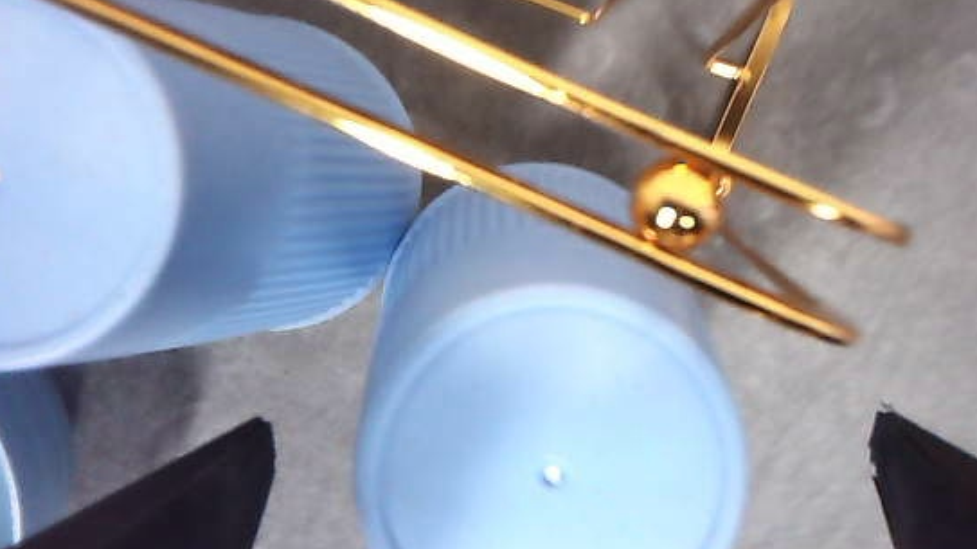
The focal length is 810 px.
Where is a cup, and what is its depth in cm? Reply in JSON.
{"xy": [551, 449], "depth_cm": 11.5}
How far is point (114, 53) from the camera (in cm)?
10.9
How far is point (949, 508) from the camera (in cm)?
10.0
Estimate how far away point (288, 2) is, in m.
0.247
